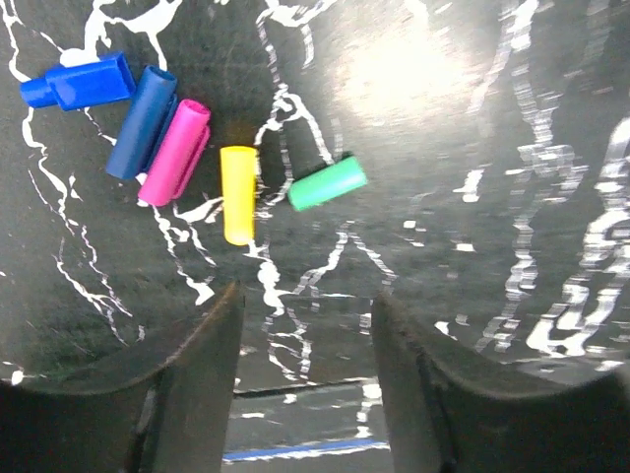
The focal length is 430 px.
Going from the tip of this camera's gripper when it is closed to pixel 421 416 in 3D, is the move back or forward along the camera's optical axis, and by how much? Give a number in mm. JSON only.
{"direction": "back", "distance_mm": 42}

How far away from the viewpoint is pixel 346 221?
0.193 m

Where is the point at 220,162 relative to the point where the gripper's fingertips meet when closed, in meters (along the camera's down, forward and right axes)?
(-0.050, 0.020, -0.034)

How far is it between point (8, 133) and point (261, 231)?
102mm

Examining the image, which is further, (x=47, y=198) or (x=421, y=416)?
(x=47, y=198)

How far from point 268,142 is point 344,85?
36 millimetres

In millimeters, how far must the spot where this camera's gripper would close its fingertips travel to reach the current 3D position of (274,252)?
53

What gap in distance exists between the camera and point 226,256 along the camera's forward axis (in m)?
0.196

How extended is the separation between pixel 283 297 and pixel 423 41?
0.427ft

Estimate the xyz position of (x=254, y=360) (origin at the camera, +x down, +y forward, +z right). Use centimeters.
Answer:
(7.0, 24.0, -3.4)

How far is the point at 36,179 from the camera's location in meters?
0.164

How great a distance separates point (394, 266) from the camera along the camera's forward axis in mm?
212

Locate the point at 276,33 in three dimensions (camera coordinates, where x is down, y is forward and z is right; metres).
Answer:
(-0.069, 0.145, -0.013)

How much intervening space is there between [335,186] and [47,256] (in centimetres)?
12.9

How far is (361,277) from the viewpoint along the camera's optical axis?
213mm

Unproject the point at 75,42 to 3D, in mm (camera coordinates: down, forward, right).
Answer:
(-64, 139, -79)

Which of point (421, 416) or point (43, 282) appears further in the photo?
point (43, 282)

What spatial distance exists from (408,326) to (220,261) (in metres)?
0.101

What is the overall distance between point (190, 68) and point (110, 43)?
0.086 ft

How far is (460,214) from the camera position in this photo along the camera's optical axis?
198 mm

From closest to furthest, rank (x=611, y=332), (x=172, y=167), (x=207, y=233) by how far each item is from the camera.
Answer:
1. (x=172, y=167)
2. (x=207, y=233)
3. (x=611, y=332)

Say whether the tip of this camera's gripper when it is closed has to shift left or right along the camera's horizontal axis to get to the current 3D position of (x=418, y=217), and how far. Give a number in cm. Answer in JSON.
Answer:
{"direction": "right", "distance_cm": 5.1}

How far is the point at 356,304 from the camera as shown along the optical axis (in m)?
0.224

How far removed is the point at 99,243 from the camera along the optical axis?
0.604 ft

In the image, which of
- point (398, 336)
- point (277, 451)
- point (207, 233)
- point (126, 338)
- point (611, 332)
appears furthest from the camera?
point (277, 451)

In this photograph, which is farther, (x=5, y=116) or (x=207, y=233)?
(x=207, y=233)

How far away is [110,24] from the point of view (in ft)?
0.449
